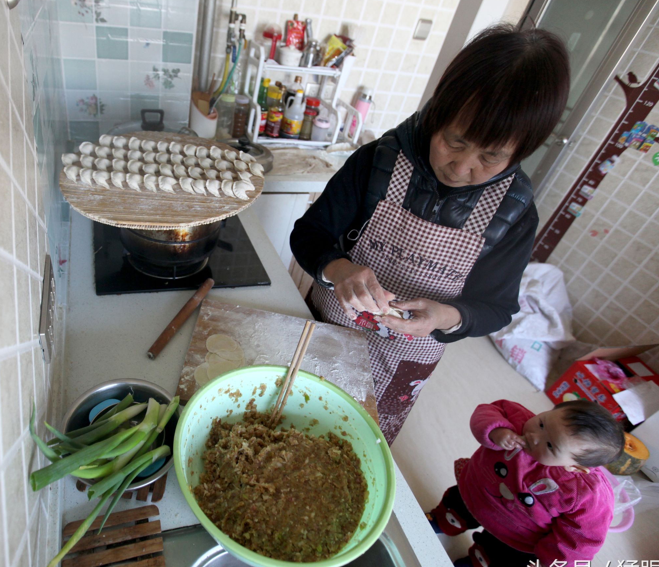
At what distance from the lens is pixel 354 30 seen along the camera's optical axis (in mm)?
1997

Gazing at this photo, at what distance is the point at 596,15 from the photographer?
2.25m

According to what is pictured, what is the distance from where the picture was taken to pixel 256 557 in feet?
1.59

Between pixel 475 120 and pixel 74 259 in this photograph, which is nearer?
pixel 475 120

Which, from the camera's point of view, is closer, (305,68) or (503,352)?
(305,68)

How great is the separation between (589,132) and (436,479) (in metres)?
2.18

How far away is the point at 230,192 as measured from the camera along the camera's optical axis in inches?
39.6

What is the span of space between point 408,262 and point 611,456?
0.75 m

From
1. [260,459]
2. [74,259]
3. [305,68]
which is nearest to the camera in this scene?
[260,459]

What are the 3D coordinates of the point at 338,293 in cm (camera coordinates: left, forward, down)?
(-2, 93, 2)

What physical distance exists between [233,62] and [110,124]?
650mm

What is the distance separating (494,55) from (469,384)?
197cm

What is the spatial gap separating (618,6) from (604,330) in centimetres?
174

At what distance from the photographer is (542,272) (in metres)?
2.68

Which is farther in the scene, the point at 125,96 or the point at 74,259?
the point at 125,96

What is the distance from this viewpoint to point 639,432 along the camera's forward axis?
2123 mm

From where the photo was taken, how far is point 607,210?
8.18 feet

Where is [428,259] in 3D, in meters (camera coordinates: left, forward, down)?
(-0.24, 1.03, -0.06)

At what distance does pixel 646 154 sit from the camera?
232 centimetres

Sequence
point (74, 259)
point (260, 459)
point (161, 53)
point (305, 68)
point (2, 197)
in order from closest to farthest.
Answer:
point (2, 197) < point (260, 459) < point (74, 259) < point (161, 53) < point (305, 68)

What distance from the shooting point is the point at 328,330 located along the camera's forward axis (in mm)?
1004

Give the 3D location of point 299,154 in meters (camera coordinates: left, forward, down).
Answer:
(0.14, 2.00, -0.62)

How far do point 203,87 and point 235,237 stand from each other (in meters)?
0.99
